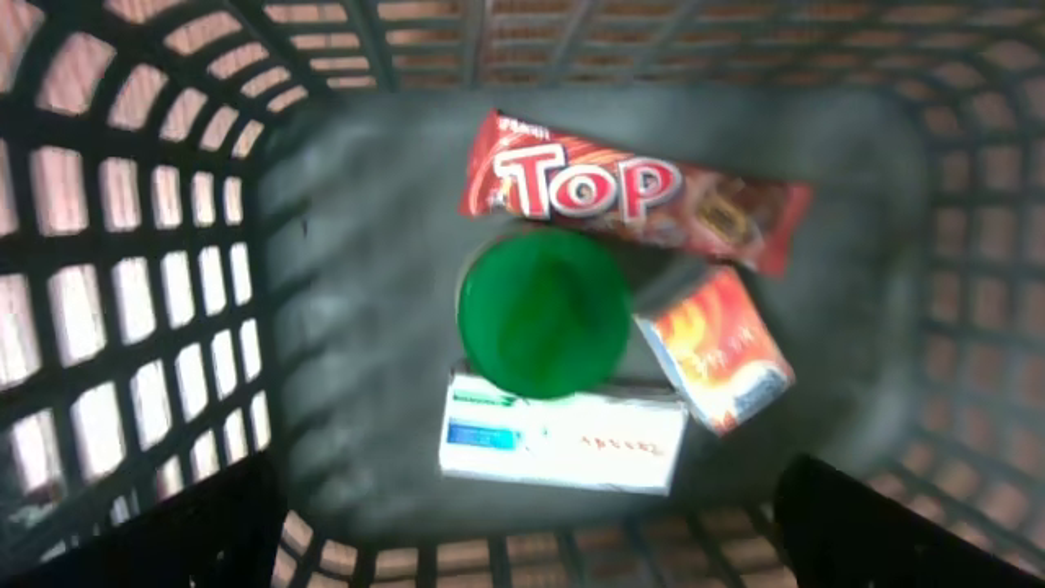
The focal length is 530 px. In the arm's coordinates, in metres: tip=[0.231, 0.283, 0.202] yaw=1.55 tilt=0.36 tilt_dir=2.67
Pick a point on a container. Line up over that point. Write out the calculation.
Container: at (544, 314)
Where the gripper would land: (477, 347)
Error right in the image ≈ 0.025 m
Error up in the image ≈ 0.014 m
Image right, in the arm's axes = (cos(yaw), sin(yaw)) = (cos(1.55), sin(1.55)) = (0.021, 1.000)
Image up, in the arm's axes = (-sin(yaw), cos(yaw)) = (-1.000, 0.021)
Move = error right × image right + error up × image up = 0.025 × (0.021, 1.000) + 0.014 × (-1.000, 0.021) = (-0.013, 0.025) m
Goal = tip + move = (0.231, 0.283) + (-0.013, 0.025) = (0.218, 0.308) m
Distance to move = √((-0.013)² + 0.025²) = 0.028 m
Lined up to begin with (within 0.02 m)? 0.028 ≥ 0.02, so no
